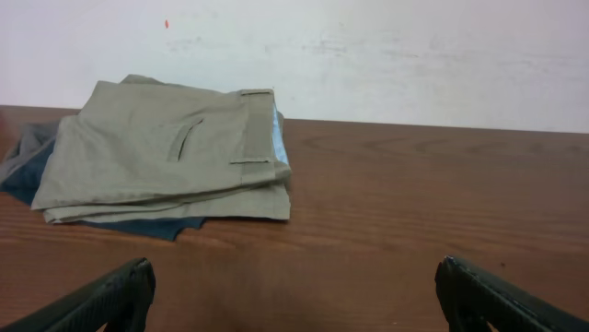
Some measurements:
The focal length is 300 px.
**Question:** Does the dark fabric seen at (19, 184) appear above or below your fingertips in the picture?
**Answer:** above

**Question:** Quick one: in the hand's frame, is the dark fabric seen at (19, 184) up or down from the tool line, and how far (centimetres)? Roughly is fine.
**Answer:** down 11cm

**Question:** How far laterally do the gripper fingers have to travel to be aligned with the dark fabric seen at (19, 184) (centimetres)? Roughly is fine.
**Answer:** left 34cm

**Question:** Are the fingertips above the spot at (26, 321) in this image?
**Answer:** yes

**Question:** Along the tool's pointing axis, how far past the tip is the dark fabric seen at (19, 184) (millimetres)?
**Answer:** 243mm

